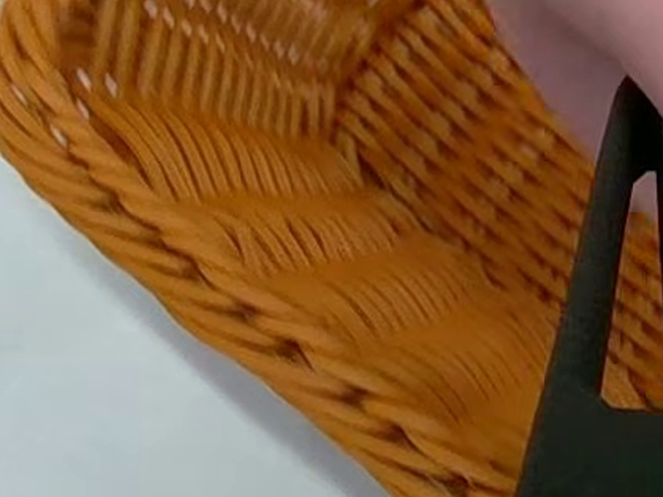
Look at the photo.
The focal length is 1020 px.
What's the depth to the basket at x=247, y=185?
23.4 centimeters
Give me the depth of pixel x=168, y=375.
26.6 centimeters
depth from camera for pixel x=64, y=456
26.8 centimeters
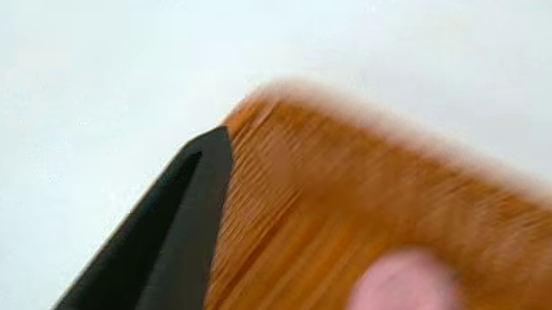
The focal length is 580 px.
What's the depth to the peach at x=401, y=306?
30.6 centimeters
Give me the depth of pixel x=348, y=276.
37.2 centimeters
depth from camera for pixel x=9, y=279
42.4 centimeters
